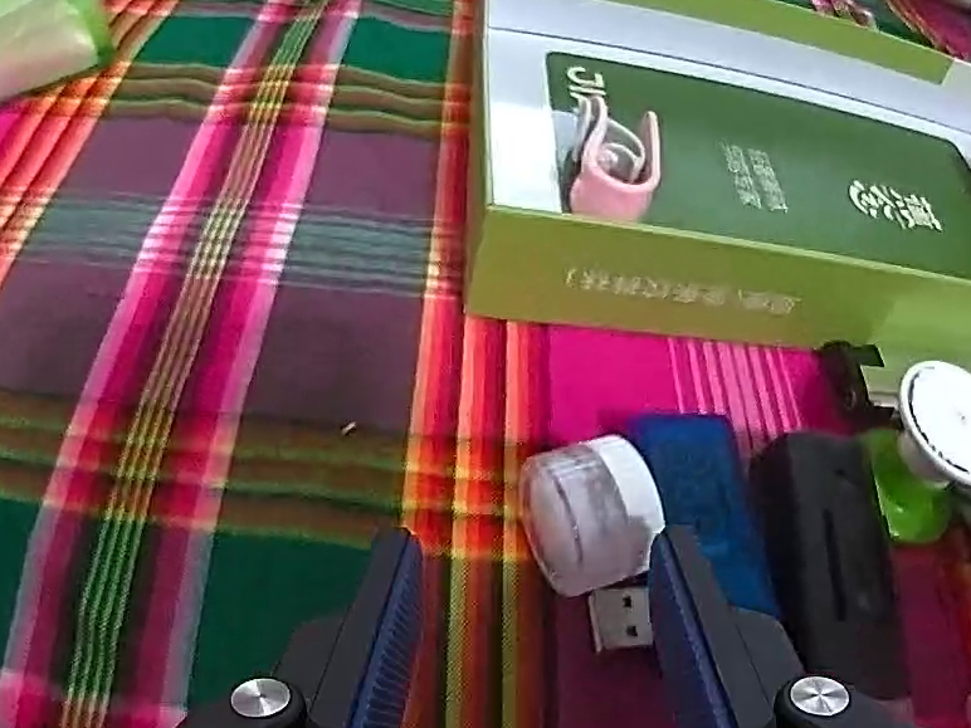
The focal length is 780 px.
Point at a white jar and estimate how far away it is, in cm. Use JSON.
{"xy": [590, 514], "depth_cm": 13.1}
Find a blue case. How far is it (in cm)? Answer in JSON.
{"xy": [703, 489], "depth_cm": 15.0}
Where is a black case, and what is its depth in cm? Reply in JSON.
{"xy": [829, 565], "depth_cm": 13.9}
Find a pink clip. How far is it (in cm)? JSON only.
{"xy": [615, 169], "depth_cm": 21.4}
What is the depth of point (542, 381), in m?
0.18
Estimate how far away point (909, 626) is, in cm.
15.3
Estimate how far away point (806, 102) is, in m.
0.28
